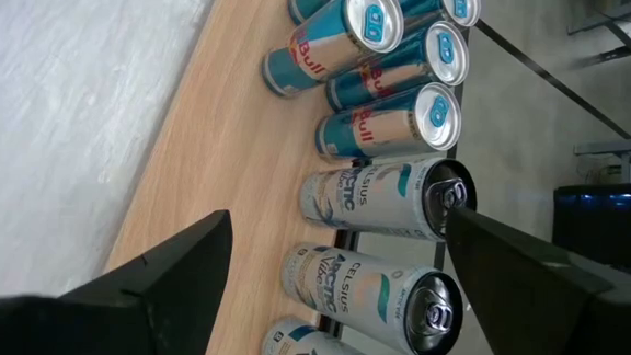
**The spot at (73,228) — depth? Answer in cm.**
around 29.0 centimeters

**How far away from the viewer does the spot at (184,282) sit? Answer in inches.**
around 2.7 inches

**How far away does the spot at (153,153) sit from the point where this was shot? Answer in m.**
around 0.286 meters

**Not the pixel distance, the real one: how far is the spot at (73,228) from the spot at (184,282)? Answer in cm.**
around 28.4 centimeters

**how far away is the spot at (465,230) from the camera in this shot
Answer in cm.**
around 9.9 centimeters

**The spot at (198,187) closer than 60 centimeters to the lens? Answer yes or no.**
yes

